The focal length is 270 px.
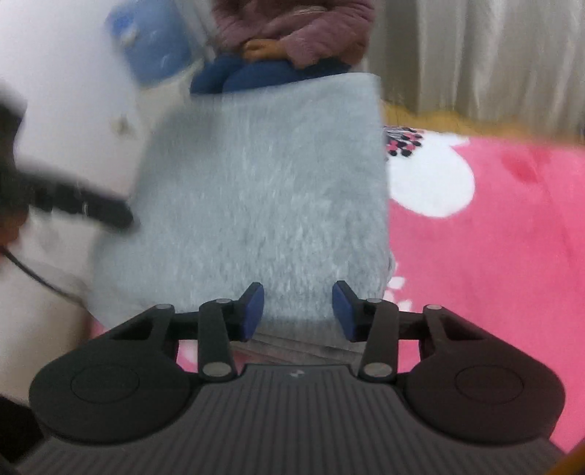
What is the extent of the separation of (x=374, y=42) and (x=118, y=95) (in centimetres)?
102.4

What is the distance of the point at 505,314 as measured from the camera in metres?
0.184

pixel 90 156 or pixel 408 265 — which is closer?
pixel 408 265

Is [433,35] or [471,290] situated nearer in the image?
[471,290]

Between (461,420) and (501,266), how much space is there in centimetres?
23.8

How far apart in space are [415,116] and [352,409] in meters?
1.188

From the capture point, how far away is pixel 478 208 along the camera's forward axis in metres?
0.248

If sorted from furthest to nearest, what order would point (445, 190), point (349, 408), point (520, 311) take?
1. point (445, 190)
2. point (520, 311)
3. point (349, 408)

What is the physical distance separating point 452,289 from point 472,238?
0.060 m

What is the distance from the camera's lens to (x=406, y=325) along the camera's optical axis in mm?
82

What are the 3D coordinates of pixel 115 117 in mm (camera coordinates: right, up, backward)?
(-710, 428, -831)

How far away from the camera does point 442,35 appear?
0.703m

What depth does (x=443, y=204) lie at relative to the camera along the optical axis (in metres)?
0.264

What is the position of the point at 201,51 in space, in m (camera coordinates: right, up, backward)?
(-0.374, 0.688, -0.858)

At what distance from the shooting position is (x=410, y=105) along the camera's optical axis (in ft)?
3.220

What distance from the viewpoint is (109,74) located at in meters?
0.755

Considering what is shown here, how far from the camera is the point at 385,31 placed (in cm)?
76.9

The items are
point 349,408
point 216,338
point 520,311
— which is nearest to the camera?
point 349,408

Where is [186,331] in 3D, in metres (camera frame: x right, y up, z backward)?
(-0.036, -0.034, -0.080)

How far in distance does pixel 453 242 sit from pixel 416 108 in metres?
0.947

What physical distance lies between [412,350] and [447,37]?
105.2 cm

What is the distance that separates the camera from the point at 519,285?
0.191m
